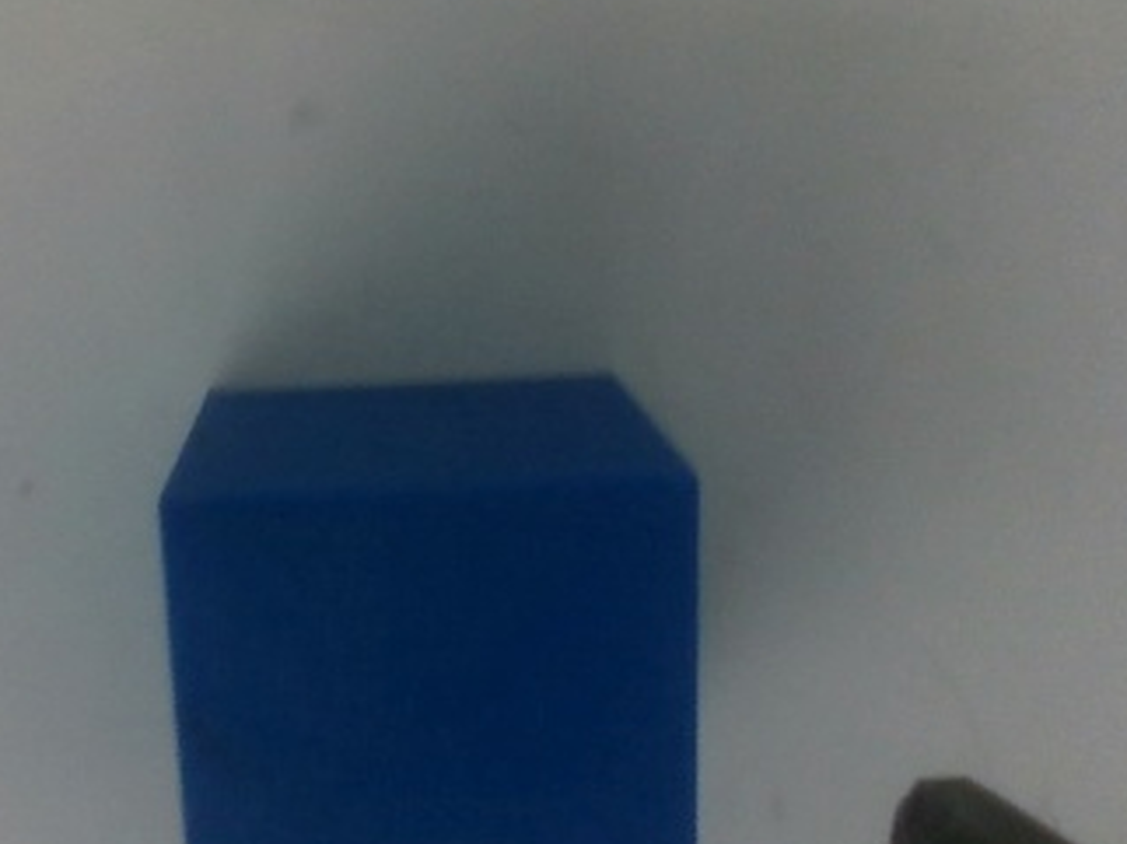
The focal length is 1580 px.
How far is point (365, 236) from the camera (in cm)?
18.3
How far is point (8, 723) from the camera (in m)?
0.199
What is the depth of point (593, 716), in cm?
14.4
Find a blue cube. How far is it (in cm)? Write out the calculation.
Position in the image: (425, 534)
Opposite edges: (176, 690), (694, 666)
Apparent size = sqrt((694 - 176)**2 + (690 - 666)**2) = 519 px
Real size ~ 4.7 cm
Depth = focal length * real size / apparent size = 1580 * 4.7 / 519 = 14.3 cm
